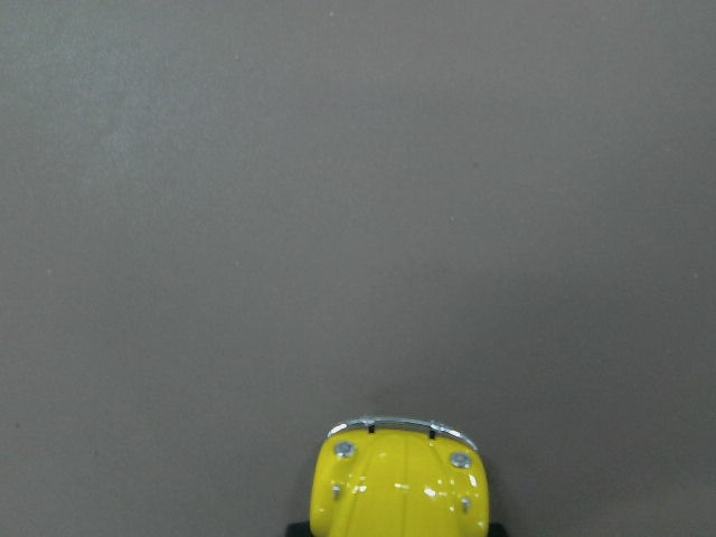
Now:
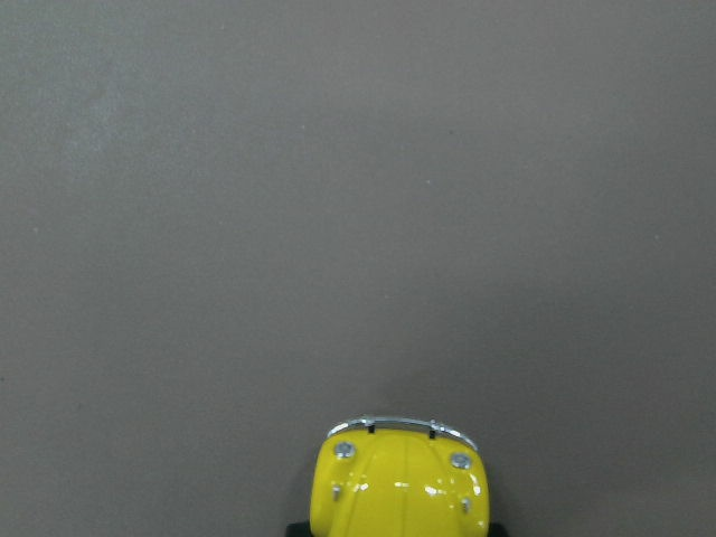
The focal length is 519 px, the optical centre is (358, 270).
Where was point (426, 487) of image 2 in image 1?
moved
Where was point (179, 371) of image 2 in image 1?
[195, 419]
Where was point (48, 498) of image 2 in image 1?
out of view
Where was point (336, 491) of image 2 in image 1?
moved
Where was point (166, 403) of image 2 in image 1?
[182, 451]
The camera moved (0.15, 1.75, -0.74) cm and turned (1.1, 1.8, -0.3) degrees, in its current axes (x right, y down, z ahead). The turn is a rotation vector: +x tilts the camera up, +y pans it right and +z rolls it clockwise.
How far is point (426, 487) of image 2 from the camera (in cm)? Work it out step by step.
Same point in image 1: it moved, so can't triangulate
Depth by eye ≈ 13.2 cm
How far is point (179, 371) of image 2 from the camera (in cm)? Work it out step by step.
Same point in image 1: (195, 419)
Lens distortion: small
Without the rotation = (195, 419) rotated by (-1.1, -1.8, 0.3) degrees = (175, 431)
Disparity in y = 431 - 371 = 60 px
Pixels from centre = 431 - 270 = 161 px
Depth = (focal length * move down - pixels from centre * move ahead) / disparity = (519 * 1.75 - 161 * (-0.74)) / 60 = (908.25 - (-119.14)) / 60 = 1027.39 / 60 = 17.1 cm
